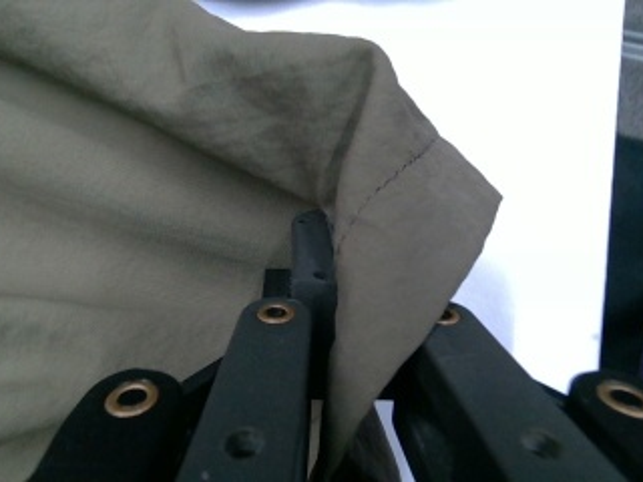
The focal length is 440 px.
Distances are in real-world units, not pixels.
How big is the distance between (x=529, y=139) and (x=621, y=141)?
116 millimetres

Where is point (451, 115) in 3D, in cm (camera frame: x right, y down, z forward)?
(4.6, -4.5, 15.7)

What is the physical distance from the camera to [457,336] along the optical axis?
7.2 centimetres

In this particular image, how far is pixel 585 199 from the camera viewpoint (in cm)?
14.3

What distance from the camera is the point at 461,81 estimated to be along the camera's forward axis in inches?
6.42

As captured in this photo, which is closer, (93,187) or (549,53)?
(93,187)

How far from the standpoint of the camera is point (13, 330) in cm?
10.6

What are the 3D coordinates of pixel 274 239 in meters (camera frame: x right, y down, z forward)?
(-0.014, 0.000, 0.125)

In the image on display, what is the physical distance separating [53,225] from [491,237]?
0.435 feet

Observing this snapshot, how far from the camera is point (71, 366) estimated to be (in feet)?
0.345

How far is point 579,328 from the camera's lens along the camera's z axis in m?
0.126

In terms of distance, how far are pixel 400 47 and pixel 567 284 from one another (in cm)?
10.5

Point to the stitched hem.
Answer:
(398, 201)

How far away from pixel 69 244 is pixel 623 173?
24.7 centimetres

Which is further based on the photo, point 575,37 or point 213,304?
point 575,37

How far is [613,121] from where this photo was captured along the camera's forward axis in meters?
0.154

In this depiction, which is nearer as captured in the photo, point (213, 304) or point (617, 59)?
point (213, 304)

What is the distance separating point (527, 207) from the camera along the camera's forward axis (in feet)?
0.465
